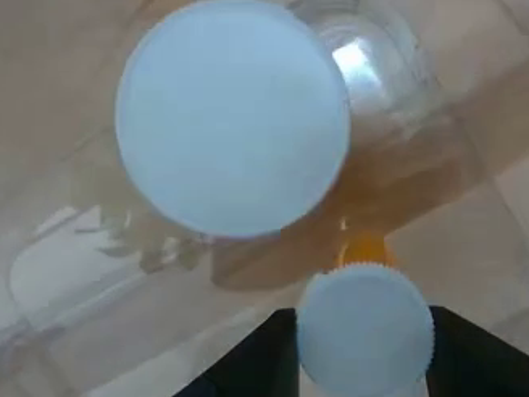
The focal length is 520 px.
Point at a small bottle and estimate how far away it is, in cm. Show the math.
Location: (365, 333)
Edges: (323, 273), (403, 391)
Span in pixels = √((403 - 323)² + (391 - 273)²) = 143 px
Real span ≈ 2.7 cm
Depth = focal length × real span / span in pixels = 520 × 2.7 / 143 = 9.8 cm
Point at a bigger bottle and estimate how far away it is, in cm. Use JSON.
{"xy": [234, 117], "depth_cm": 9.8}
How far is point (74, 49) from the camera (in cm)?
17.0
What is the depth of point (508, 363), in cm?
7.8
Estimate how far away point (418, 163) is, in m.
0.167
